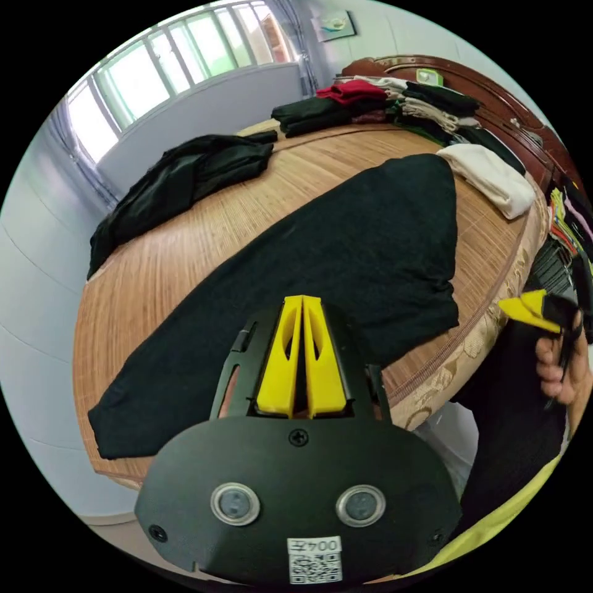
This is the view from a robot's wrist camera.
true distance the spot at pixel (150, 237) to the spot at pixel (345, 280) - 75.1 cm
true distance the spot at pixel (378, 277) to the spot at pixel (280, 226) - 19.5 cm
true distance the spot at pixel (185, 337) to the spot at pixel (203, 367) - 6.9 cm
